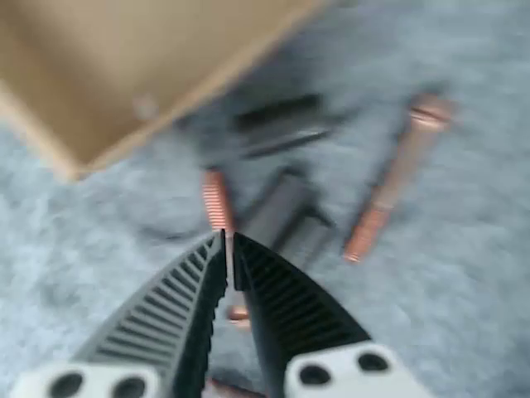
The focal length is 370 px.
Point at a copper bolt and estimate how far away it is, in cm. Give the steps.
Location: (429, 112)
Edges: (356, 261), (438, 97)
Span in pixels = √((438 - 356)² + (261 - 97)²) = 183 px
Actual span ≈ 7.5 cm
Depth = focal length · actual span / span in pixels = 370 · 7.5 / 183 = 15.2 cm
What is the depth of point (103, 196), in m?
0.163
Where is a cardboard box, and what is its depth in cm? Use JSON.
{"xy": [98, 74], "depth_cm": 14.6}
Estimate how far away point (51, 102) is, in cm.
12.5
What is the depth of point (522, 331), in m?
0.181
